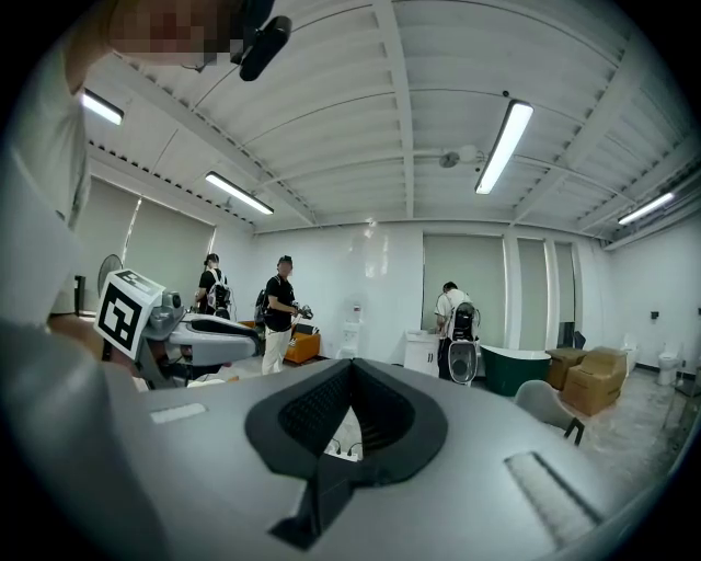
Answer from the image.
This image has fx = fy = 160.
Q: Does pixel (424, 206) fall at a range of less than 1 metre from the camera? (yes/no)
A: no
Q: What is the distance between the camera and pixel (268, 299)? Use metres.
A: 1.58 metres
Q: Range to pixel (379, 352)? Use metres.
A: 2.63 metres
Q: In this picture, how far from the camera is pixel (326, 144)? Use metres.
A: 1.49 metres
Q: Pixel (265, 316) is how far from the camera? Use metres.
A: 1.62 metres
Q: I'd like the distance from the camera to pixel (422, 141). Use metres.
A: 1.33 metres
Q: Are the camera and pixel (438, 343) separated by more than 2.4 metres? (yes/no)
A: no
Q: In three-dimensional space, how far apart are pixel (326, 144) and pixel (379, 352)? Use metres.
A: 3.02 metres
